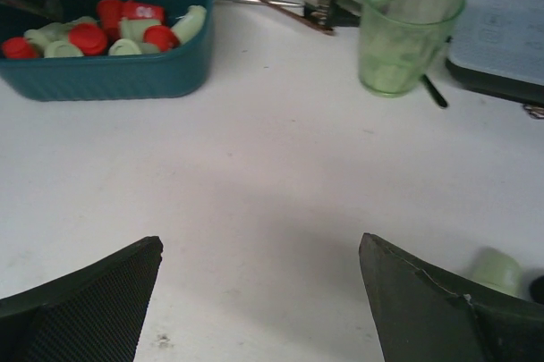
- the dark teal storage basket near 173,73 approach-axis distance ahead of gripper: 9.0in
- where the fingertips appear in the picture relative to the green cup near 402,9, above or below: below
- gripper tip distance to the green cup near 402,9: 12.5in
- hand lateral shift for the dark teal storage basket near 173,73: left 3.1in
